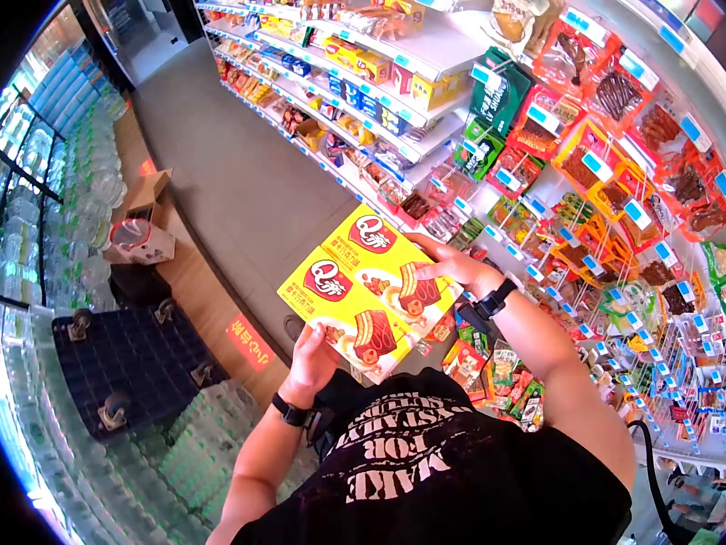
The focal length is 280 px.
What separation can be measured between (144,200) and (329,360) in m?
2.10

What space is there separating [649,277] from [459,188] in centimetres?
91.6

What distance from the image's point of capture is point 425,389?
29.25 inches

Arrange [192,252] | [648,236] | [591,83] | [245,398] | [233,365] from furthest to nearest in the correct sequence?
[192,252], [233,365], [245,398], [648,236], [591,83]

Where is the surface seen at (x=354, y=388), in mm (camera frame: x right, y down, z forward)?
(-29, 328, 738)

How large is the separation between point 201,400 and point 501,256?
5.283 feet

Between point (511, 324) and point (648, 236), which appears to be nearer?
point (511, 324)

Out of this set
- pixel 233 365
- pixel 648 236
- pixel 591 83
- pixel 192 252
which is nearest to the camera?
pixel 591 83

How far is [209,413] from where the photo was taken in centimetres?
96.1

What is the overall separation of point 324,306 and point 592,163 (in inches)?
26.61

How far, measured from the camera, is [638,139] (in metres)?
0.39

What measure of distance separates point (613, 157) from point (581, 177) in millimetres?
165

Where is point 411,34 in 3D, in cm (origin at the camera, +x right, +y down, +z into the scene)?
(13.1, -75.3, 63.1)

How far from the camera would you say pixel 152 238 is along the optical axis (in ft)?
4.39

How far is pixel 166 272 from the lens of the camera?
152.6 centimetres

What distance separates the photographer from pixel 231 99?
255.5 centimetres

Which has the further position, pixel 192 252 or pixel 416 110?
pixel 192 252

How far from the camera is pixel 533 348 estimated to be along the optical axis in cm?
39.2

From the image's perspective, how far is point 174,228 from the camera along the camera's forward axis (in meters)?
1.60

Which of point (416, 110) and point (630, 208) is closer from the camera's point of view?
point (630, 208)

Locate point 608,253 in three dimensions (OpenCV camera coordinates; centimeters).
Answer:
(88.8, -6.5, 72.0)

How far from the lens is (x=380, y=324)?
1.427 ft

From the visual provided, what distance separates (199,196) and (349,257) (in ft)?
6.75
